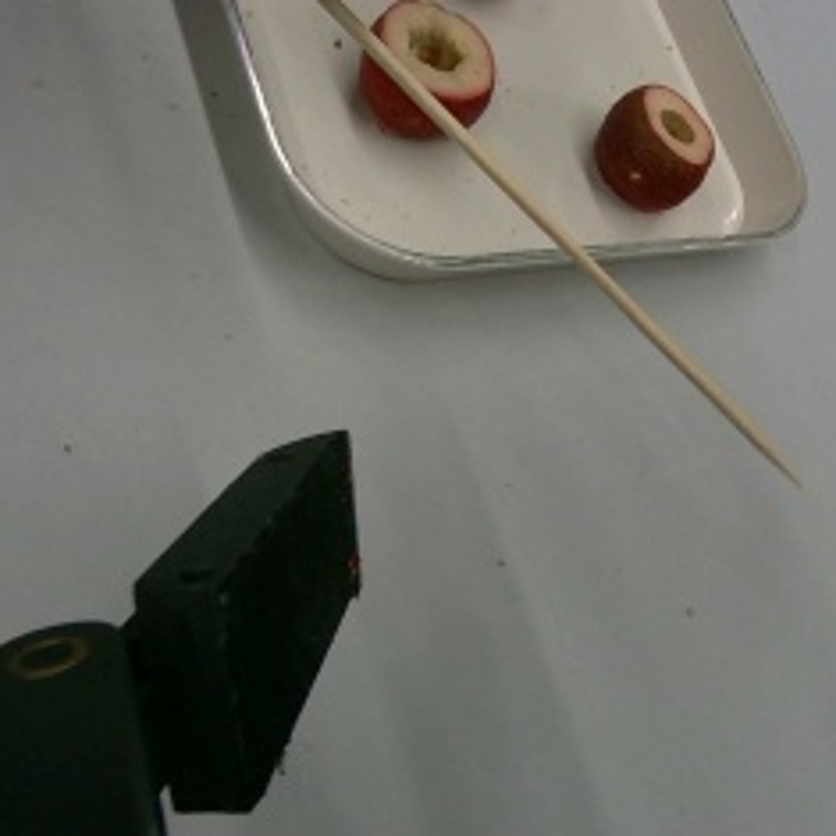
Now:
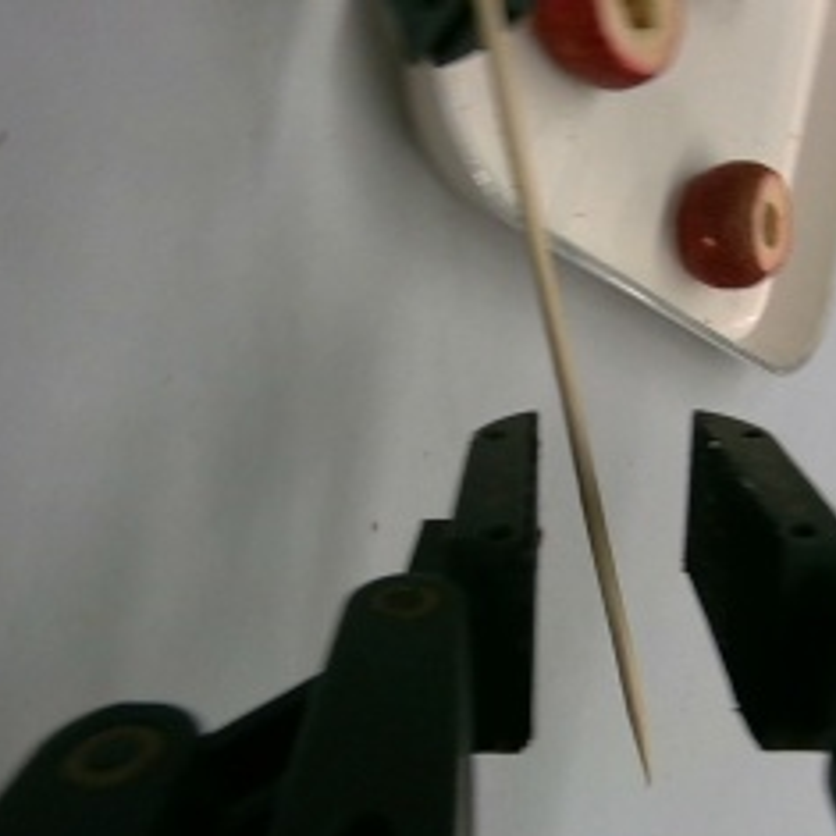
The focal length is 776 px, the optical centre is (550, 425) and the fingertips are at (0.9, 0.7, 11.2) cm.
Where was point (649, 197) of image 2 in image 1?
[570, 175]
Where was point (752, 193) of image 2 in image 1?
[643, 114]
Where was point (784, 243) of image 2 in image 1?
[701, 131]
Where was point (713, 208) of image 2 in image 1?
[620, 147]
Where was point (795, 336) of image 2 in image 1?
[783, 191]
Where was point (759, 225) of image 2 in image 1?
[665, 133]
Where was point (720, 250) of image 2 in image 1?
[649, 175]
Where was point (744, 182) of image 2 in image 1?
[631, 110]
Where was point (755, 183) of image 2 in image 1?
[641, 104]
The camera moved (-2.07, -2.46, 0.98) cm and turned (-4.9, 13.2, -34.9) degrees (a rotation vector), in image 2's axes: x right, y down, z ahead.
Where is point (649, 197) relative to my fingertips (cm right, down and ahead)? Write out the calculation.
Match in image 1: (570, 175)
Lens distortion: small
With the camera's turn undone = (570, 175) rotated by (4.9, -13.2, 34.9) degrees = (564, 109)
Shift in y = 109 - 197 = -88 px
Pixels from centre = 109 - 425 = -316 px
Depth = (focal length * move down - pixels from centre * move ahead) / shift = (776 * (-2.46) - (-316) * 0.98) / (-88) = (-1908.96 - (-309.68)) / (-88) = -1599.28 / (-88) = 18.2 cm
Right of the camera = (x - centre x) * depth / focal length = (649 - 550) * 18.2 / 776 = 2.3 cm
Down from the camera = (y - centre y) * depth / focal length = (197 - 425) * 18.2 / 776 = -5.3 cm
From the fingertips = (right, down, depth) - fingertips = (2.3, -5.3, 18.2) - (0.9, 0.7, 11.2) = (1.4, -6.0, 7.0) cm
Is that point where the fingertips would close? no
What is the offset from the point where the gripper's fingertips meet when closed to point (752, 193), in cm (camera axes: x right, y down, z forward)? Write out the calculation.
Match in image 1: (643, 114)
Lens distortion: small
With the camera's turn undone = (643, 114) rotated by (4.9, -13.2, 34.9) degrees = (657, 107)
Shift in x = 657 - 752 = -95 px
Pixels from centre = 657 - 550 = 107 px
Depth = (focal length * move right - pixels from centre * move ahead) / shift = (776 * (-2.07) - 107 * 0.98) / (-95) = (-1606.32 - 104.86) / (-95) = -1711.18 / (-95) = 18.0 cm
Right of the camera = (x - centre x) * depth / focal length = (752 - 550) * 18.0 / 776 = 4.7 cm
Down from the camera = (y - centre y) * depth / focal length = (193 - 425) * 18.0 / 776 = -5.4 cm
From the fingertips = (right, down, depth) - fingertips = (4.7, -5.4, 18.0) - (0.9, 0.7, 11.2) = (3.8, -6.1, 6.8) cm
Is that point where the fingertips would close? no
